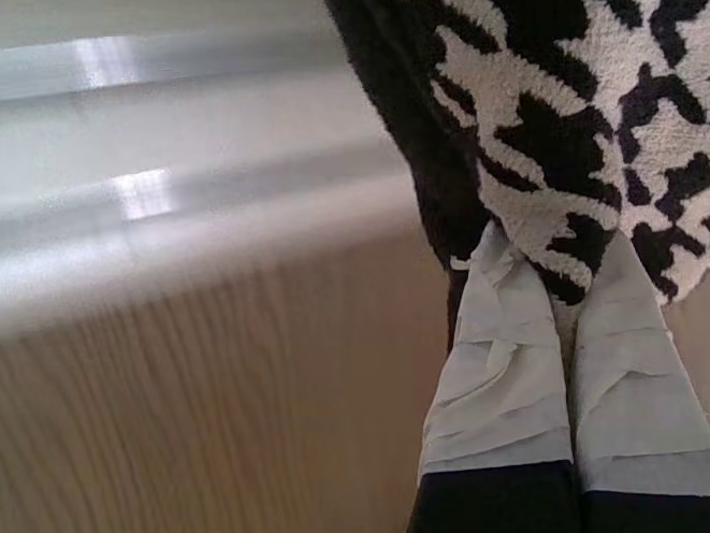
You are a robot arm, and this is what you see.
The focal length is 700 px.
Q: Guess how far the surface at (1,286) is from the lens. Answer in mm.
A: approximately 232 millimetres
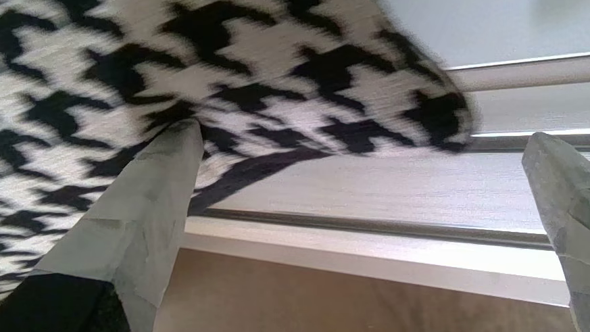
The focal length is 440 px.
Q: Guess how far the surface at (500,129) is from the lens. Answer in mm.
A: approximately 171 millimetres
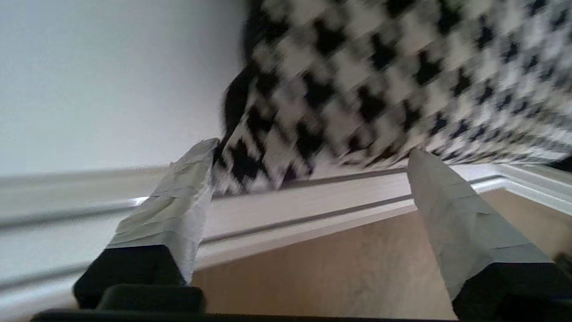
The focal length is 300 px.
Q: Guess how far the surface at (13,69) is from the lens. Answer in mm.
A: approximately 147 millimetres
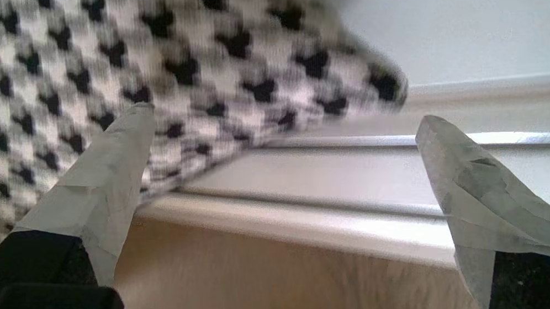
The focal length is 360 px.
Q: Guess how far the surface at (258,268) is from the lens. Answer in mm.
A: approximately 378 millimetres
